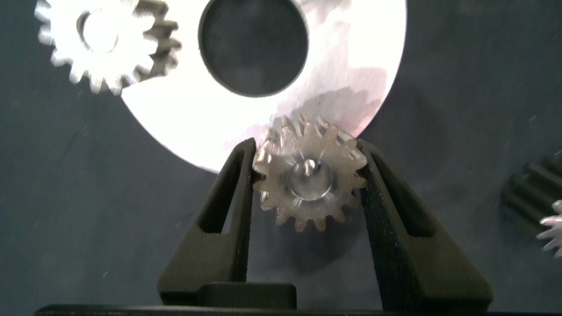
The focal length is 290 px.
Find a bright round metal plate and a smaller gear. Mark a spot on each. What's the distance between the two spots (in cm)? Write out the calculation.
Bright round metal plate: pixel (198, 118), depth ~ 14.5 cm
Smaller gear: pixel (309, 159), depth ~ 10.3 cm
Gap in the image plane ~ 5.6 cm
Depth gap = 14.5 - 10.3 = 4.2 cm
Distance = sqrt(gap in the image plane**2 + depth gap**2) = sqrt(5.6**2 + 4.2**2) = 7.0 cm
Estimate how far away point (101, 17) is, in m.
0.102
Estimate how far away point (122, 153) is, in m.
0.157
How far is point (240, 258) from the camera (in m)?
0.074
